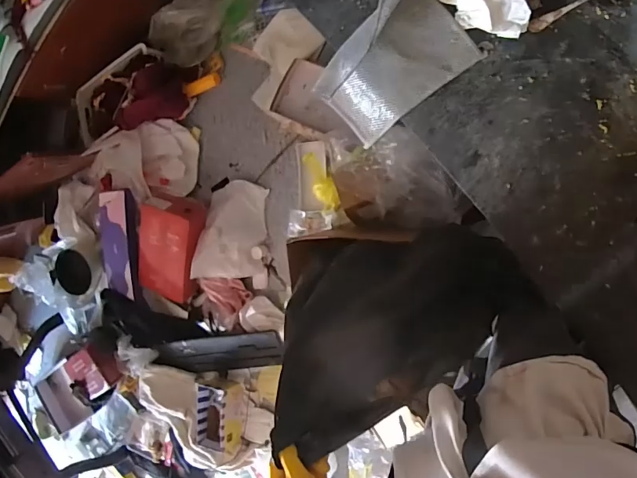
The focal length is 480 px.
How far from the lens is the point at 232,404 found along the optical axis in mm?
1494

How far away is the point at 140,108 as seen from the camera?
1419mm

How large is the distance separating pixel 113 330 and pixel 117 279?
0.701 feet

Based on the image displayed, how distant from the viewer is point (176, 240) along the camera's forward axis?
4.644 ft

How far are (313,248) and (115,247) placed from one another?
0.742 meters

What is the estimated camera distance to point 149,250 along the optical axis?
1.459 meters

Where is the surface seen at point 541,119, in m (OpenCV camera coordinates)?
(0.253, -0.153, 0.525)

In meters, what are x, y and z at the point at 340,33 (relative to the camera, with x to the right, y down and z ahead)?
(0.010, -0.268, 0.596)

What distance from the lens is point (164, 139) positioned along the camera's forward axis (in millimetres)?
1481

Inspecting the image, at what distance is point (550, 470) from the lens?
23.7 centimetres

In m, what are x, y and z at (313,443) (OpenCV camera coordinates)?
(-0.014, 0.231, 0.525)

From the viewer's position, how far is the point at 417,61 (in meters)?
0.565

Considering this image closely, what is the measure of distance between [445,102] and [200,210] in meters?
0.969

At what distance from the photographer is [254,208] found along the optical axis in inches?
58.66

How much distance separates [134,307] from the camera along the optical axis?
151.1 centimetres
